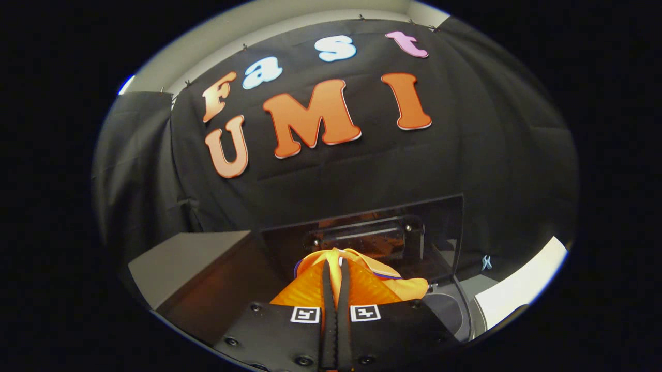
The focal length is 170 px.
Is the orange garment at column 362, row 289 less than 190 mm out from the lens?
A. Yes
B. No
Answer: A.
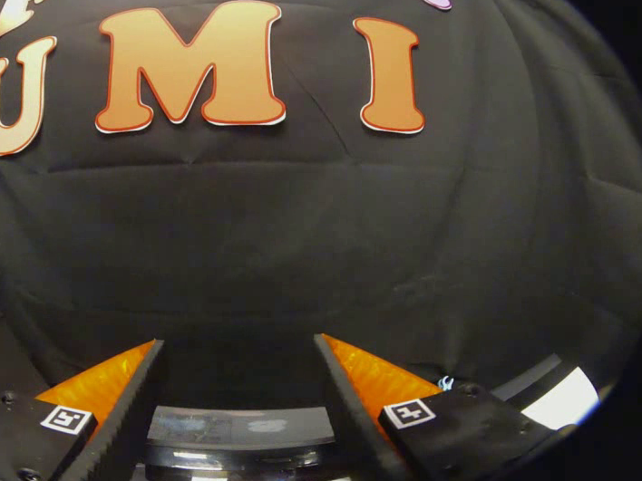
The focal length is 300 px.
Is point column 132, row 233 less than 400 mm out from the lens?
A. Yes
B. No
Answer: B.
